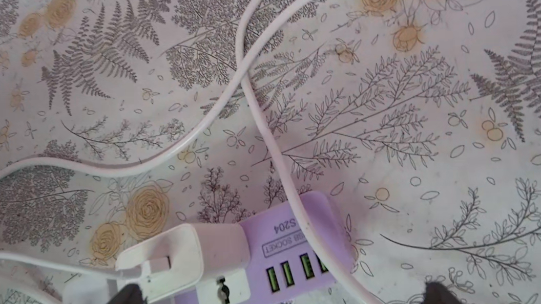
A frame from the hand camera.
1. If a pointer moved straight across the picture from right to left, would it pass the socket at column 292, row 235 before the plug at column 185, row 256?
yes
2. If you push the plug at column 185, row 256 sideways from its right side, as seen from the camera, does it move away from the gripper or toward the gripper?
away from the gripper
